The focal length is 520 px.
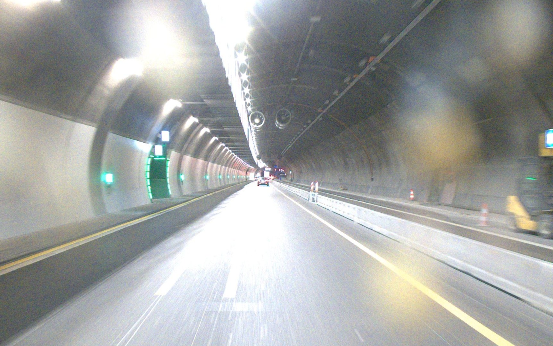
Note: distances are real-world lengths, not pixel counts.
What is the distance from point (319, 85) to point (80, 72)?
84.5ft

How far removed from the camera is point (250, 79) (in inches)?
1348

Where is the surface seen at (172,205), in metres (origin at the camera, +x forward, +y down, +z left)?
(25.55, 1.54, 5.15)

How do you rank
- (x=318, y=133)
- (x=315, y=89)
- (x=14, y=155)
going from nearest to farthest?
(x=14, y=155) → (x=315, y=89) → (x=318, y=133)

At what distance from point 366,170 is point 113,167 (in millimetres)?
34873

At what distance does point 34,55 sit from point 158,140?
1705cm

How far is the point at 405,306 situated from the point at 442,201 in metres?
24.0

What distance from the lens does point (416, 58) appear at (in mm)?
24316

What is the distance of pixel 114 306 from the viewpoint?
6.00 meters

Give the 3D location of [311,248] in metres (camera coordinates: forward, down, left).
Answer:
(11.12, 1.54, -0.76)

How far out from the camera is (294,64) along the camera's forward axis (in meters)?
32.3

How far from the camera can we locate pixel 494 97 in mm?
21487

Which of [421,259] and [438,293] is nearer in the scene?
[438,293]

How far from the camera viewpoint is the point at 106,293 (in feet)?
21.9

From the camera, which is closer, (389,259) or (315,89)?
(389,259)

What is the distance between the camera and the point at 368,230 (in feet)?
49.6

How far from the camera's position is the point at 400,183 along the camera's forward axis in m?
39.5

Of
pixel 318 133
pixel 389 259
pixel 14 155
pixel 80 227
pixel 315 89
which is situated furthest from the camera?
pixel 318 133

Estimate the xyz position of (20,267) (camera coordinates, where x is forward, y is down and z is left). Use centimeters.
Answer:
(835, 146, 415)

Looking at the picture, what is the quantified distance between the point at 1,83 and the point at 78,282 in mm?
6000

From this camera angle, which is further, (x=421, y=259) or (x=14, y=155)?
(x=14, y=155)

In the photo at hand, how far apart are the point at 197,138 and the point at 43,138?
28163mm

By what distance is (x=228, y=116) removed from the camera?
34330 millimetres
